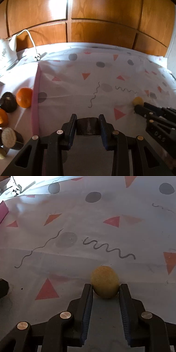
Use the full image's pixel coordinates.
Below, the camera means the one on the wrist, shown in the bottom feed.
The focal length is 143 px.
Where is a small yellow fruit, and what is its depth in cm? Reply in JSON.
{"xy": [105, 282], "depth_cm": 11.6}
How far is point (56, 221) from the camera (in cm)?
21.4
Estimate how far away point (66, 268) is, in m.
0.150
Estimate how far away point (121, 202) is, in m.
0.228
